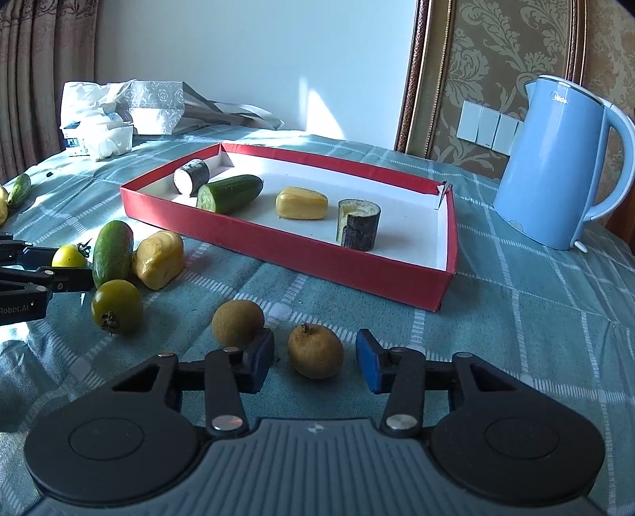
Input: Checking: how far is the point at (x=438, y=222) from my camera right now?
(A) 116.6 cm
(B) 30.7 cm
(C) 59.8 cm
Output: (B)
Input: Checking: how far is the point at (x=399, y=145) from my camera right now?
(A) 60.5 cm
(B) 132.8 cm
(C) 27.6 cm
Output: (A)
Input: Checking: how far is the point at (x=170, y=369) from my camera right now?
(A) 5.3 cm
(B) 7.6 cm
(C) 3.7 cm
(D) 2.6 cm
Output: (B)
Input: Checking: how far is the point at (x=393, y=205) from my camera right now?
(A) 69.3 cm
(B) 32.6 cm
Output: (B)
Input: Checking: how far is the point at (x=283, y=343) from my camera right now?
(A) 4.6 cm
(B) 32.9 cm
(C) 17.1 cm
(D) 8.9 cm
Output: (C)
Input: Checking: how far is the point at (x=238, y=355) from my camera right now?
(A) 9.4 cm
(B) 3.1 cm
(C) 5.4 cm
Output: (A)
